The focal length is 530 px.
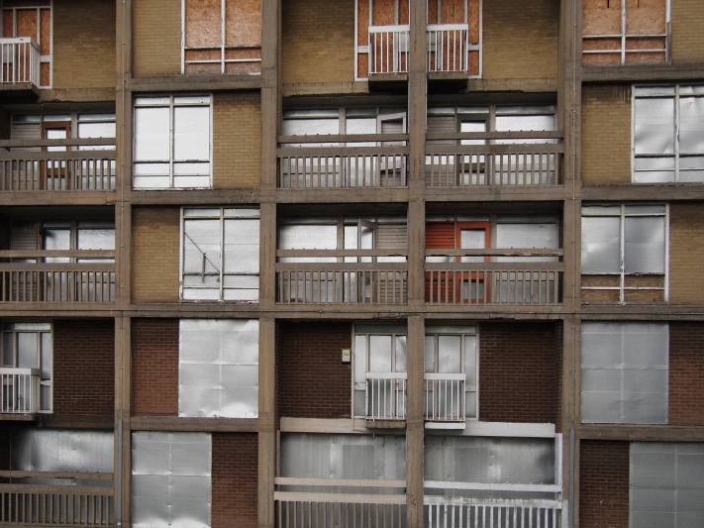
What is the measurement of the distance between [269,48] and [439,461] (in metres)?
9.41

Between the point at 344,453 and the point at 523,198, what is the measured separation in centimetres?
657

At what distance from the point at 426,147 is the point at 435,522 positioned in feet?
25.0

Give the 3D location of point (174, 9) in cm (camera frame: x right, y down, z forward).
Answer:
(-376, -540, 1111)

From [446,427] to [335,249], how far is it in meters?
4.39

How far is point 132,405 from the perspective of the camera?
10895 millimetres

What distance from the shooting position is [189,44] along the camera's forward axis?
11.2 m

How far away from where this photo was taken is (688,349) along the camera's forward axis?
1060 cm

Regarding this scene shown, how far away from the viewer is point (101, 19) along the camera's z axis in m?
11.9

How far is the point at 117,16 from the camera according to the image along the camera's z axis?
36.1ft

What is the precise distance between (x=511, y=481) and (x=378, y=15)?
1054cm

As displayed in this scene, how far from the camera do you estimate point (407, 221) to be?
11.2m

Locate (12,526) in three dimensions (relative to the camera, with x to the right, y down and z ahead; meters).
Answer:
(-7.08, 5.47, 10.90)

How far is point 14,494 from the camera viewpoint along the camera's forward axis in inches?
447

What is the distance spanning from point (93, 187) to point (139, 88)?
7.63 ft

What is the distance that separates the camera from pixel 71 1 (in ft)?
39.2

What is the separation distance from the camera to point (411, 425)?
10543 millimetres

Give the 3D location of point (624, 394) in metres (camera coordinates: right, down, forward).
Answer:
(5.46, 2.62, 10.59)
